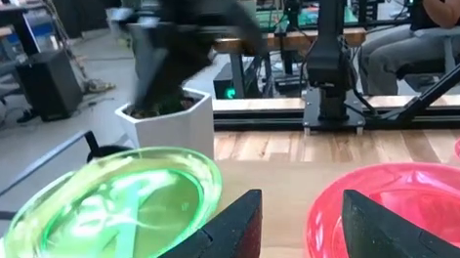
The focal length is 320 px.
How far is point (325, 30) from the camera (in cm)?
57.9
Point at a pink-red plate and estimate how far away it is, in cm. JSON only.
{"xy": [456, 203], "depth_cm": 23.4}
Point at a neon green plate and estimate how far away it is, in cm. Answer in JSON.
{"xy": [115, 213], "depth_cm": 26.7}
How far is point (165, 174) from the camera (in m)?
0.31
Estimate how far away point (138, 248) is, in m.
0.23
